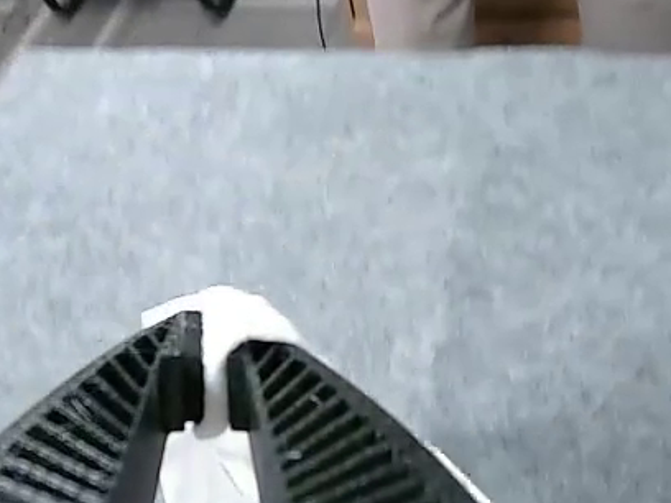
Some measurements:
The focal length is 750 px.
**Compute the depth of point column 499, row 87 in camera coordinates.**
~18.4 inches

**Give me the depth of the white shirt at column 209, row 390.**
~5.0 inches

**Would you say point column 617, row 367 sits under 6 inches away from the camera? Write 1 for yes and 0 for no.**
0

**Estimate depth: point column 224, row 114.**
~20.2 inches

**What is the distance between point column 13, row 36 and the white shirt at column 209, row 390, measured point to point?**
~75.4 inches

**Which is farther away in this picture, point column 13, row 36 or point column 341, row 104?**
point column 13, row 36

